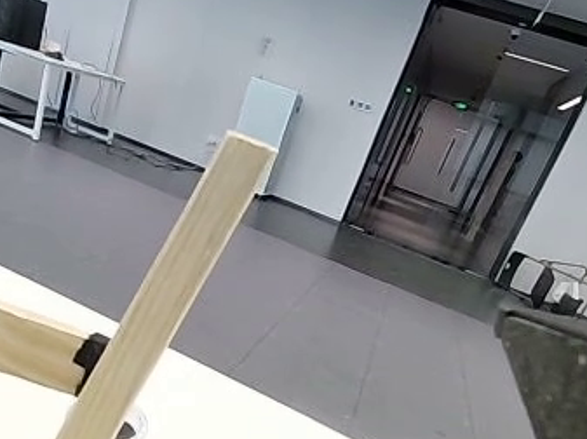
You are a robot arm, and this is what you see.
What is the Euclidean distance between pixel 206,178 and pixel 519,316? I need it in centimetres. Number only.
10.9
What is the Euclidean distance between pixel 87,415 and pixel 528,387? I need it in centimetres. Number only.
14.9
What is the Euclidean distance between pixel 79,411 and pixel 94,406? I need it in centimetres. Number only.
0.6
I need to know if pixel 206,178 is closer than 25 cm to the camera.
Yep.
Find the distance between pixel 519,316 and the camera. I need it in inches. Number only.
3.5
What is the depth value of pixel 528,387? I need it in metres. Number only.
0.085
